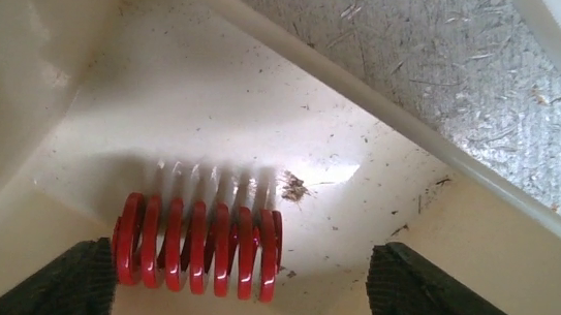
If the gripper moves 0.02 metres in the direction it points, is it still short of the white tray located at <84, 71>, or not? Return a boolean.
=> True
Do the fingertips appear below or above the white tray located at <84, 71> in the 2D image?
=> Below
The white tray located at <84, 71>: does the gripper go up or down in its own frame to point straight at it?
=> up
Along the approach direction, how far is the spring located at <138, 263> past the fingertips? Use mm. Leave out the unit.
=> 23
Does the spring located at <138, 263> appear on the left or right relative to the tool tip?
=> left
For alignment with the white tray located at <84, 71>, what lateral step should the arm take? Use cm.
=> left by 5.3
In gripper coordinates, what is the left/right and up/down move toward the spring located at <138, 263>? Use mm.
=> left by 34 / down by 23
